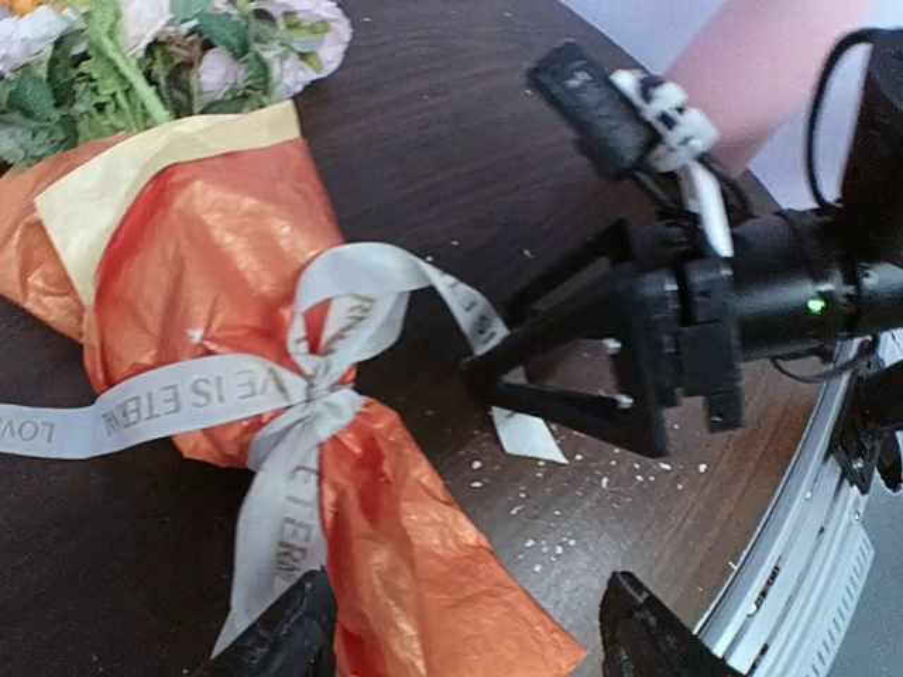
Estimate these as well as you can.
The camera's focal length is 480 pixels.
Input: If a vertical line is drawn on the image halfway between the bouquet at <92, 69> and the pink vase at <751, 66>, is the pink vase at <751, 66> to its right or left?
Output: Right
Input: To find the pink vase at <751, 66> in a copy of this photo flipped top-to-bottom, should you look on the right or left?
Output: Right
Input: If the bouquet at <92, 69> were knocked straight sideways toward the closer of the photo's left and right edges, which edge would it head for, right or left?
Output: Left
